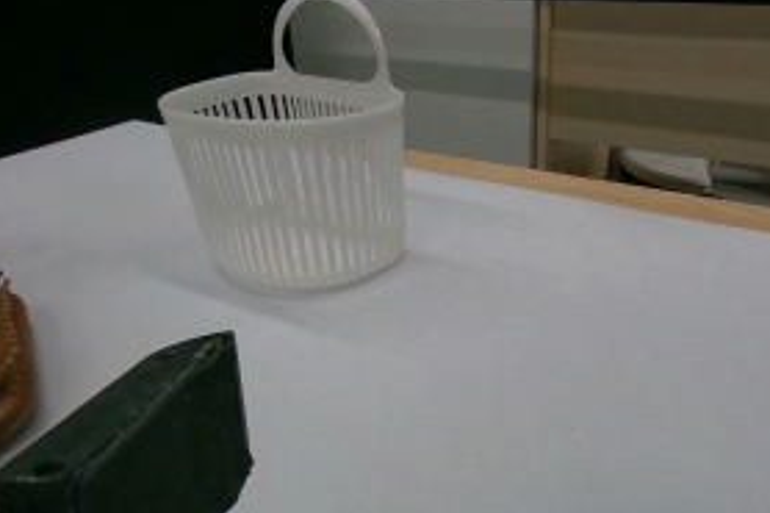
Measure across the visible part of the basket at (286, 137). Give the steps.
Actual size: about 12.2 cm
Opposite edges: (187, 183), (400, 112)
Size in pixels = sqrt((400 - 187)^2 + (183 - 112)^2) = 225 px
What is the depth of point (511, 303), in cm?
31.9
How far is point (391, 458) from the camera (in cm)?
22.7
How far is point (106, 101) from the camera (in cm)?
103.9
